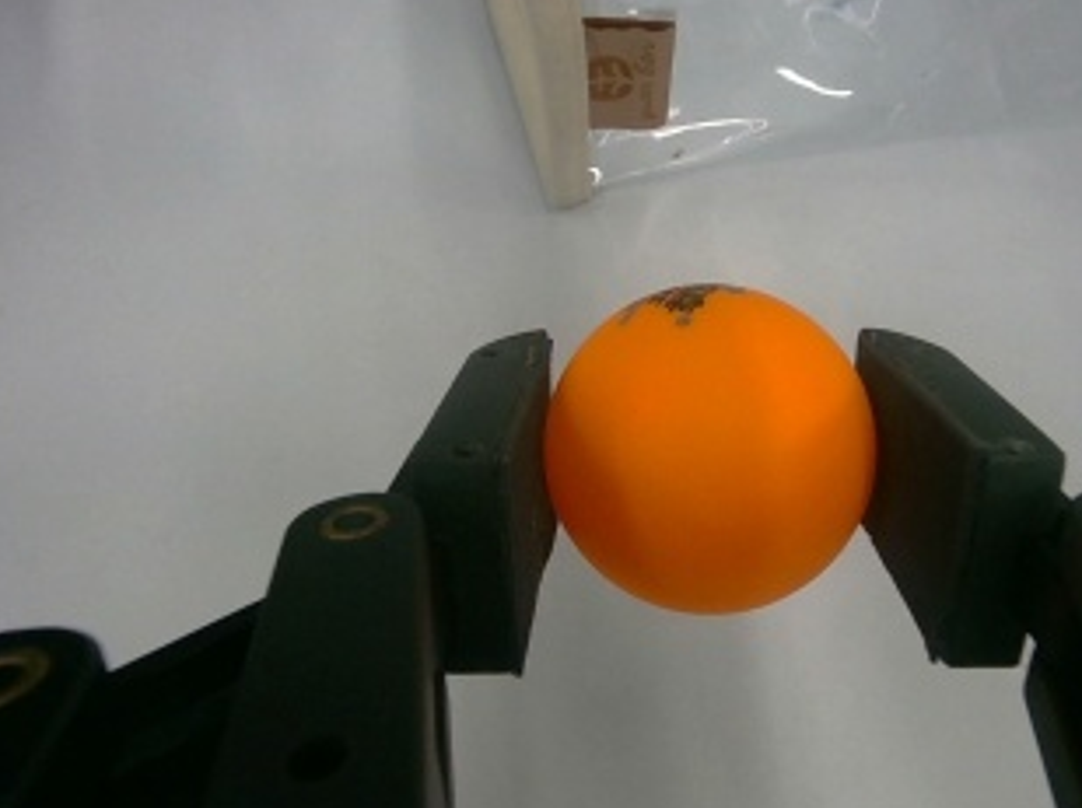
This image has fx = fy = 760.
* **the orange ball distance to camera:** 8.6 centimetres.
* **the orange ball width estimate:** 4.1 centimetres.
